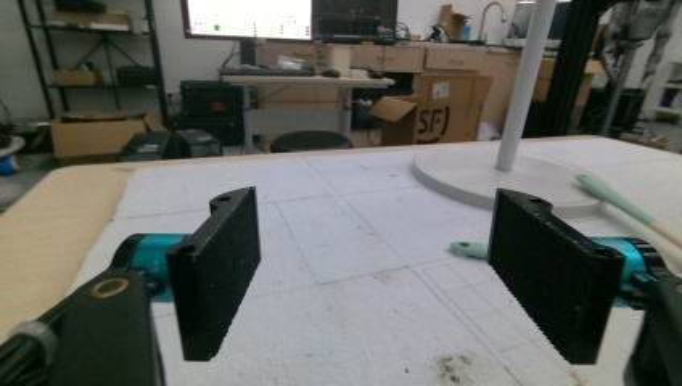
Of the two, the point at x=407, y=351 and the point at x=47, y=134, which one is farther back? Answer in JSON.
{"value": "point at x=47, y=134"}
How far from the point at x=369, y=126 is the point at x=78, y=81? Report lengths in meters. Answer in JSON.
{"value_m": 2.13}
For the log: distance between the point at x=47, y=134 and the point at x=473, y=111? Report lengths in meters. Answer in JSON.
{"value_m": 2.76}
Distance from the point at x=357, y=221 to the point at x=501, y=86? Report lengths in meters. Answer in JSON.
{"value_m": 3.33}
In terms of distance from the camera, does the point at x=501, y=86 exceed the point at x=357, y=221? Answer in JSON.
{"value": true}
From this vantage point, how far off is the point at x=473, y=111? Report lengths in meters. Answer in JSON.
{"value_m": 1.97}
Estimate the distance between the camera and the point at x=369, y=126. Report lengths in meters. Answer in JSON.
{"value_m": 2.87}
